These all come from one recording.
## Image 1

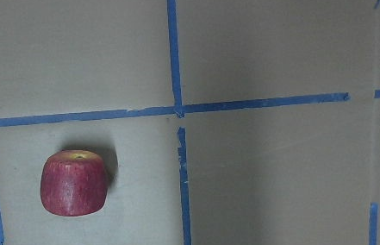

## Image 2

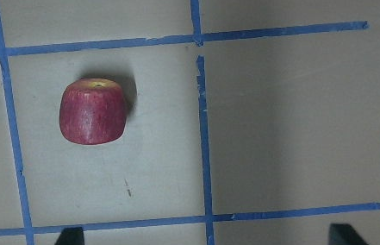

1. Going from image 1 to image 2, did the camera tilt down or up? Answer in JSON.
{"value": "down"}
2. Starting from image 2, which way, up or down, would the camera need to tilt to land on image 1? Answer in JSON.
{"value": "up"}
